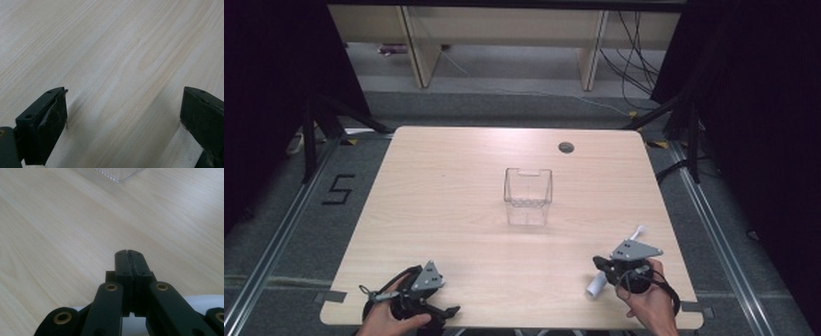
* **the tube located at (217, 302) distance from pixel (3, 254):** 7.7 in
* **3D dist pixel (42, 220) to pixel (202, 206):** 8.3 in
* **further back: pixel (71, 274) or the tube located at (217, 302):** pixel (71, 274)
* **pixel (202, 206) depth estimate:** 8.1 in
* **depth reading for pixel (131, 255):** 3.8 in
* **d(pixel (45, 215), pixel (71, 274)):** 3.4 in
